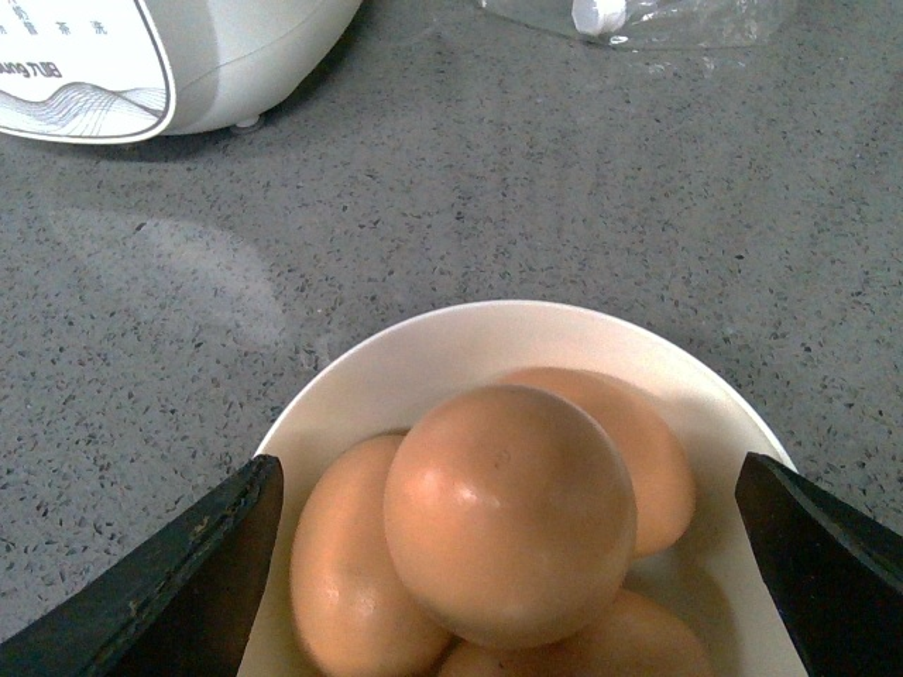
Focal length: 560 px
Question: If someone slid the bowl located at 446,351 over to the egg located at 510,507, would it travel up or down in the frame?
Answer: Down.

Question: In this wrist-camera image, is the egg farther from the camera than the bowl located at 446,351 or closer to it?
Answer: Closer.

